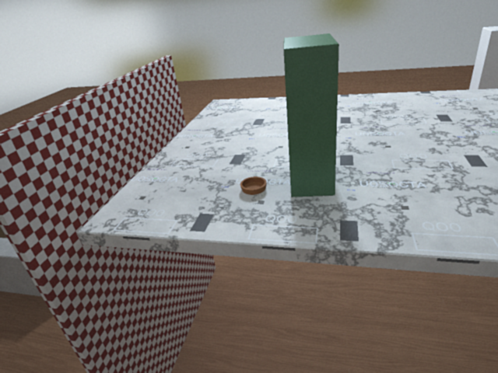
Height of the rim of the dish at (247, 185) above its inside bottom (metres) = 0.009
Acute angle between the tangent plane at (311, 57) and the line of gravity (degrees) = 0
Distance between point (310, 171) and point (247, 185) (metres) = 0.133
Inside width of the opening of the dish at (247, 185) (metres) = 0.043
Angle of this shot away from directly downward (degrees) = 60
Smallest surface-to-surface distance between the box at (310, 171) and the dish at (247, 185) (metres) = 0.044
